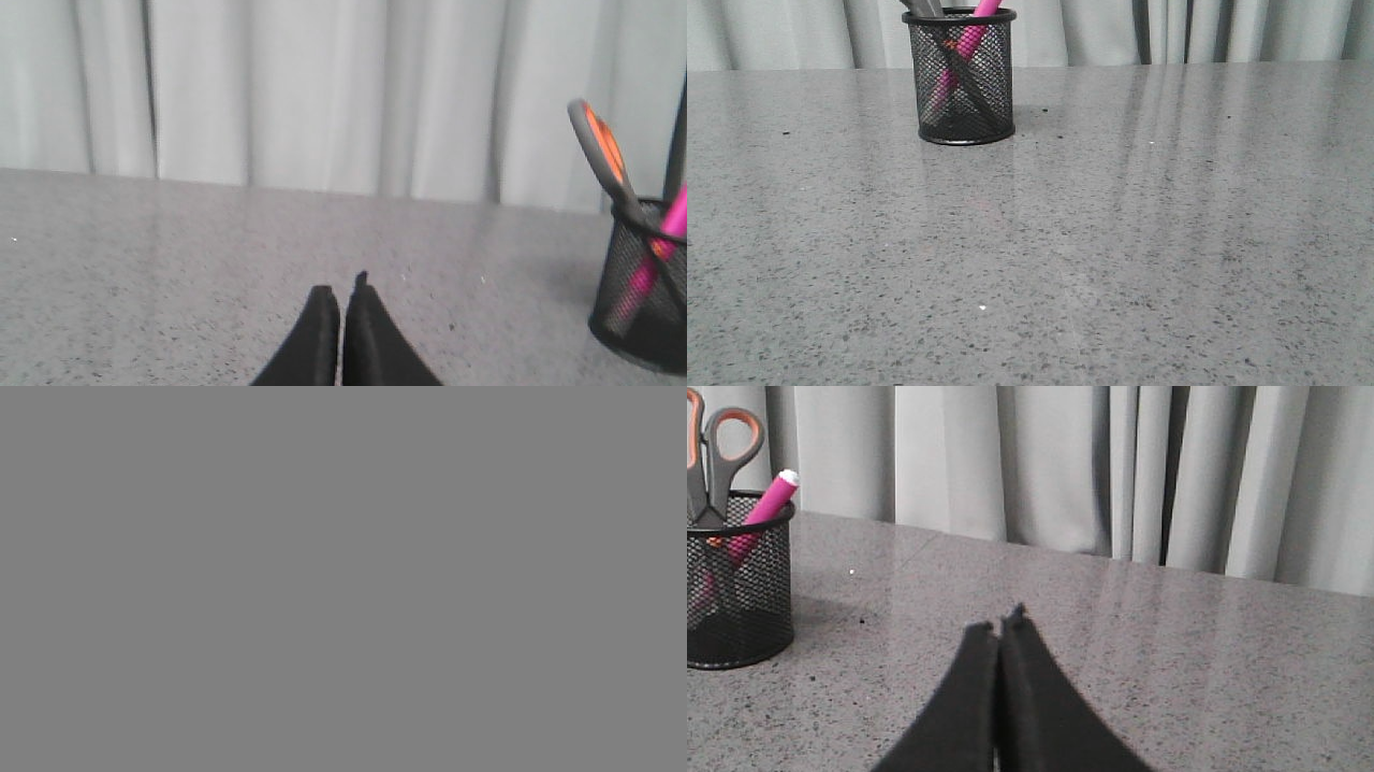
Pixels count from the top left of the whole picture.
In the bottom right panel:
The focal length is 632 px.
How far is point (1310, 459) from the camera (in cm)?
62.1
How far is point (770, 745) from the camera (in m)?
0.35
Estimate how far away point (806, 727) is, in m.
0.36
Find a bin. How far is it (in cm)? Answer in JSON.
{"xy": [723, 579], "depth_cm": 41.3}
